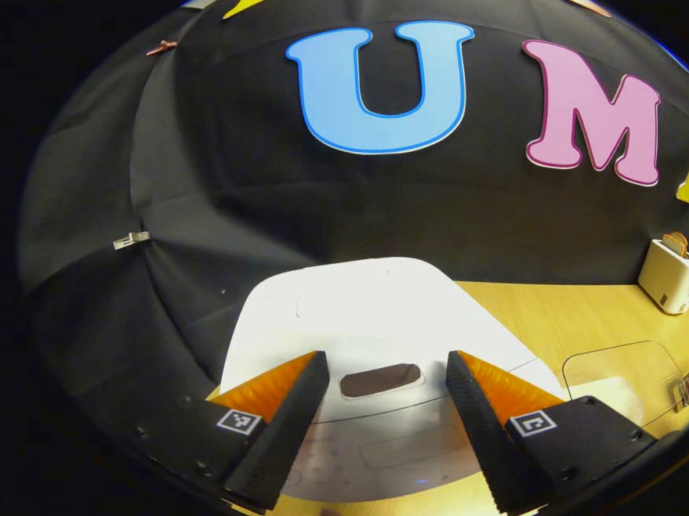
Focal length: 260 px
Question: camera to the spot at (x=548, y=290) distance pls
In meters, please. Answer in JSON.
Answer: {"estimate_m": 0.483}

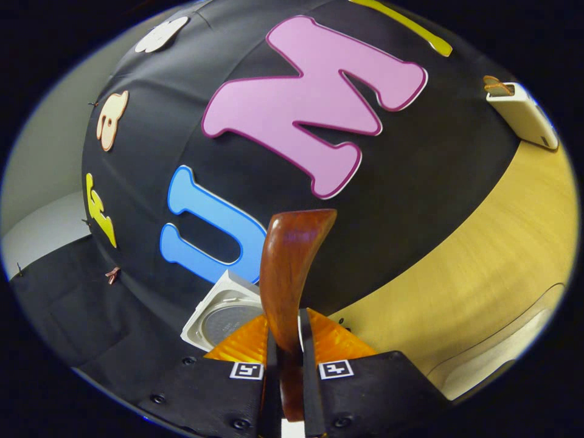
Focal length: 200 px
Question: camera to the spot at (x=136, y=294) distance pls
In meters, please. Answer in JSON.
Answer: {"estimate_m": 0.622}

